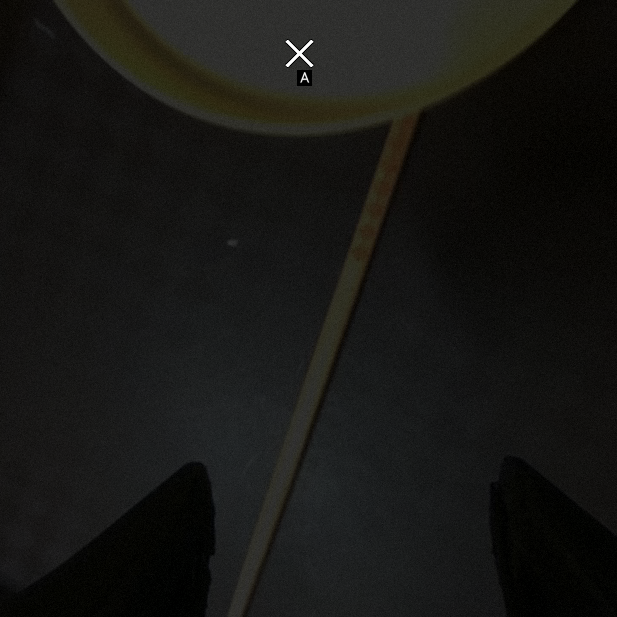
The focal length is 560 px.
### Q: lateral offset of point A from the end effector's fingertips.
Left by 1.5 cm.

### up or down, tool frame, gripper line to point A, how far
Up by 7.1 cm.

